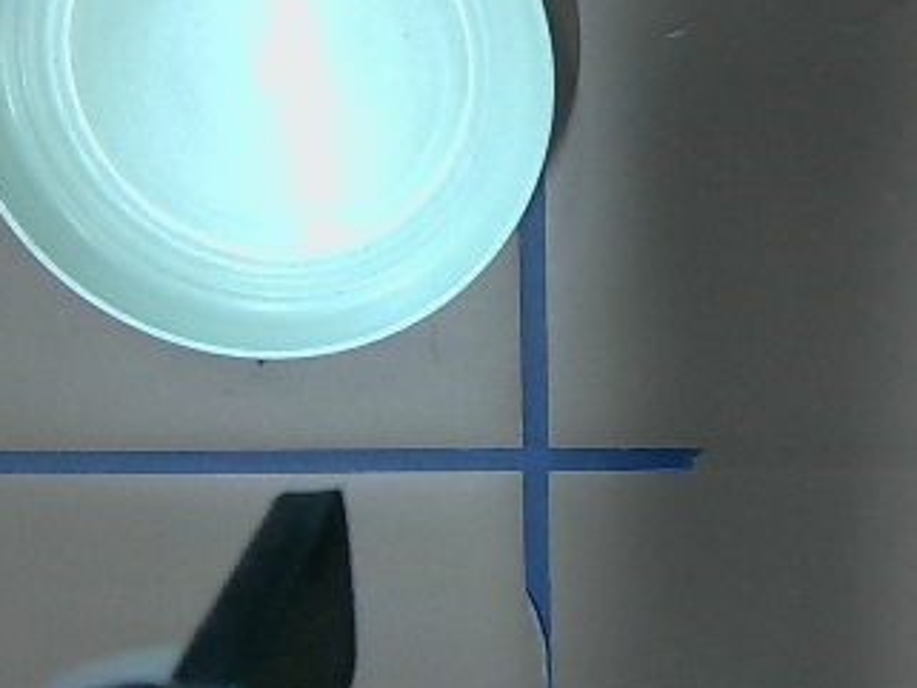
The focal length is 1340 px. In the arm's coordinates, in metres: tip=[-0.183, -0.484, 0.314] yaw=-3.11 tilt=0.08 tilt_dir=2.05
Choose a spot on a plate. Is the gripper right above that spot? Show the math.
Plate: pixel (249, 49)
Spot straight below the gripper: (673, 57)
Offset right in the picture ≈ -0.145 m
Offset up in the picture ≈ 0.007 m
Picture right, in the arm's axes = (cos(yaw), sin(yaw)) = (cos(-3.11), sin(-3.11)) = (-1.000, -0.032)
Picture up, in the arm's axes = (-sin(yaw), cos(yaw)) = (0.032, -1.000)
Move = offset right * picture right + offset up * picture up = -0.145 * (-1.000, -0.032) + 0.007 * (0.032, -1.000) = (0.145, -0.002) m
Target = tip + move = (-0.183, -0.484) + (0.145, -0.002) = (-0.038, -0.486) m
Length of the move = sqrt(0.145^2 + (-0.002)^2) = 0.145 m
Lined up (within 0.02 m)? 0.145 >= 0.02, so no
